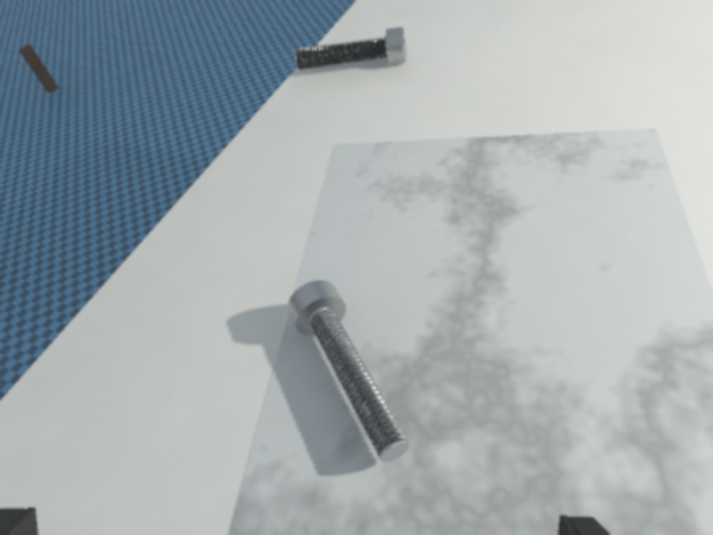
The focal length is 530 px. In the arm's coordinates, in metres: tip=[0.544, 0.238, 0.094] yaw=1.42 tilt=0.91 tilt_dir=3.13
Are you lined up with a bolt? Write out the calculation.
Bolt: at (355, 379)
Where the gripper would land, going straight down: below the image
Gap right in the image ≈ -0.013 m
Gap up in the image ≈ 0.101 m
Image right, in the arm's axes = (cos(yaw), sin(yaw)) = (cos(1.42), sin(1.42)) = (0.150, 0.989)
Image up, in the arm's axes = (-sin(yaw), cos(yaw)) = (-0.989, 0.150)
Move = gap right × image right + gap up × image up = -0.013 × (0.150, 0.989) + 0.101 × (-0.989, 0.150) = (-0.102, 0.002) m
New position = tip + move = (0.544, 0.238) + (-0.102, 0.002) = (0.442, 0.240) m
Distance to move = √((-0.102)² + 0.002²) = 0.102 m
Lined up (within 0.02 m)? 0.102 ≥ 0.02, so no
